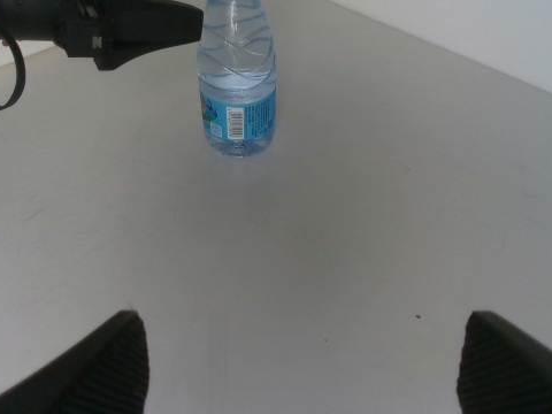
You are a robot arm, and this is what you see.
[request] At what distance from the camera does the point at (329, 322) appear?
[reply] ~35.4cm
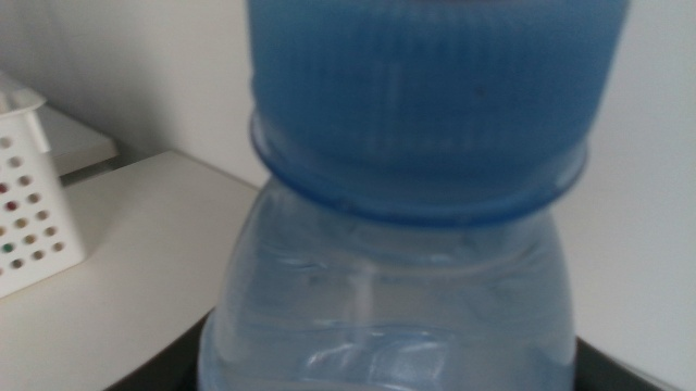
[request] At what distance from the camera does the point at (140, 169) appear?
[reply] ~63.0cm
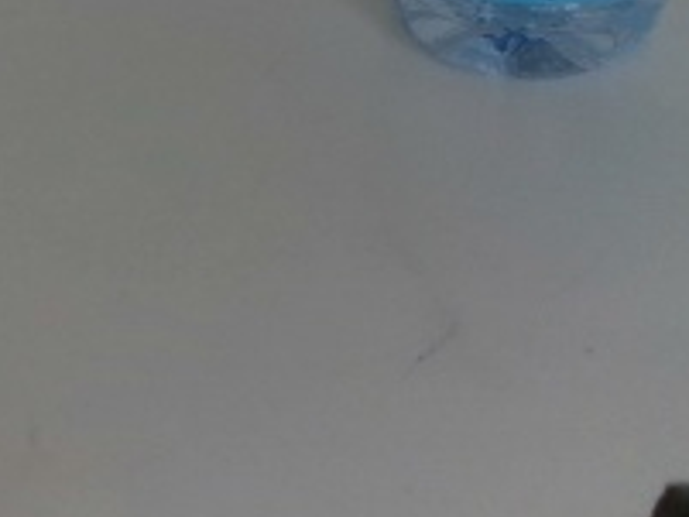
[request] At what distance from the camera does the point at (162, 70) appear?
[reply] ~36.2cm
